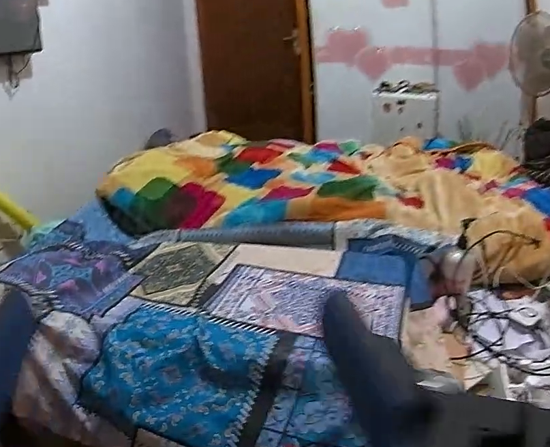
The camera is separated from the spot at pixel x=474, y=13 by 2.1 metres.
Between the spot at pixel x=233, y=185 and the spot at pixel x=11, y=110, the lens is nearest to the spot at pixel x=233, y=185.
The depth of the spot at pixel x=247, y=33 is 3.0 metres.
A straight line from the spot at pixel x=161, y=114 to the spot at pixel x=247, y=33 would be 1.0 metres long.
